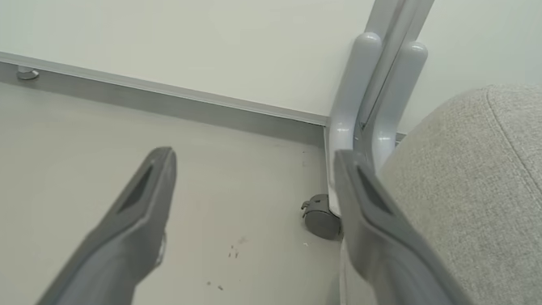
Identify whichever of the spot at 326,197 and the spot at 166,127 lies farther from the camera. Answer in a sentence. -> The spot at 166,127 is the more distant one.
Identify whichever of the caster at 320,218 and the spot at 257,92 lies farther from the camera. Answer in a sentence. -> It would be the spot at 257,92.
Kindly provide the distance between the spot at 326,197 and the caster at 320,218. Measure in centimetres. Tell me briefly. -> 3.2 centimetres
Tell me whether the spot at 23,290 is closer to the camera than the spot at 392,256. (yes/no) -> No.
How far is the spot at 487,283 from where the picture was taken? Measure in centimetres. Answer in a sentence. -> It's 20.6 centimetres away.
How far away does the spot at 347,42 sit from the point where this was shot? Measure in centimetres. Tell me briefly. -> 58.4 centimetres from the camera.
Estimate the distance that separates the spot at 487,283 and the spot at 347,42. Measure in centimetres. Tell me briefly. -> Looks like 44.0 centimetres.
